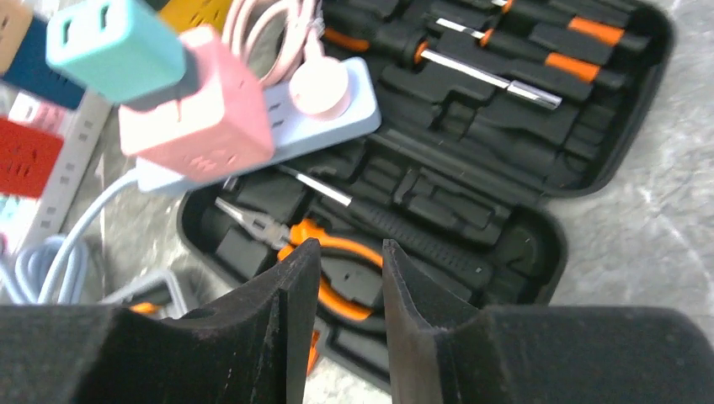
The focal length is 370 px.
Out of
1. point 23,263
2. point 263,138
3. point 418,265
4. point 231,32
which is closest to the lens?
point 263,138

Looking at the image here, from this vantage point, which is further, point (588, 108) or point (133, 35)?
point (588, 108)

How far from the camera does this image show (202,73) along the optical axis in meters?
0.184

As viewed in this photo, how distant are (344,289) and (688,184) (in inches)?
9.26

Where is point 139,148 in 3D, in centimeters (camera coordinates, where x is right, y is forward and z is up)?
(-11.3, 18.3, 2.6)

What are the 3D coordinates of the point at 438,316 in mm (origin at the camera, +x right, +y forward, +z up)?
(15, 74, -23)

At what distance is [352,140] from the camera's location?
0.866 feet

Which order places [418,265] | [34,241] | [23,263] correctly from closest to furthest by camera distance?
[418,265] → [23,263] → [34,241]

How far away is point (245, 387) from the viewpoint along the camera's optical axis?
0.061m

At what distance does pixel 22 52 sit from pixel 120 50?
0.674 feet

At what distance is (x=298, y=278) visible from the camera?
10.1 cm

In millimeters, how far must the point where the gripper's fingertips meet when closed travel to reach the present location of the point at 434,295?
66

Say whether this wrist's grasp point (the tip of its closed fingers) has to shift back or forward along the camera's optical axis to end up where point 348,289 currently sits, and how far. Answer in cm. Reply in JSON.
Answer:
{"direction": "forward", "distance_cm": 9.8}

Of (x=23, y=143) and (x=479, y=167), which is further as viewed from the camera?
(x=23, y=143)

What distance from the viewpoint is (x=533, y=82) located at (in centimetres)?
24.6

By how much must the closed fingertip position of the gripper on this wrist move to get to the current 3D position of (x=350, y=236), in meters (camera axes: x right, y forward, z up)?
(-0.003, 0.102, -0.006)

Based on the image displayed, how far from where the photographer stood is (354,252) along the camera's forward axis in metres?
0.251

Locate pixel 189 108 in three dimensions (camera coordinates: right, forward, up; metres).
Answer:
(-0.087, 0.183, 0.046)

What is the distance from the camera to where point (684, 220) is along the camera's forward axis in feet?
0.759

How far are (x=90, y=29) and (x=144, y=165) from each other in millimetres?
121

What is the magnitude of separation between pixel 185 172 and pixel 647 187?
0.296 metres

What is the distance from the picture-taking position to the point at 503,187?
9.14 inches

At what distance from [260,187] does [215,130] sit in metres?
0.089

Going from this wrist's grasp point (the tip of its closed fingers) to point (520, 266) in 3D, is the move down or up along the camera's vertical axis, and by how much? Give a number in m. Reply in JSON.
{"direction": "down", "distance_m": 0.025}

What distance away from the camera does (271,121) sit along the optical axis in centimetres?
22.9

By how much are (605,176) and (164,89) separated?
0.804ft

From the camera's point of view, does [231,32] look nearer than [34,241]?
Yes
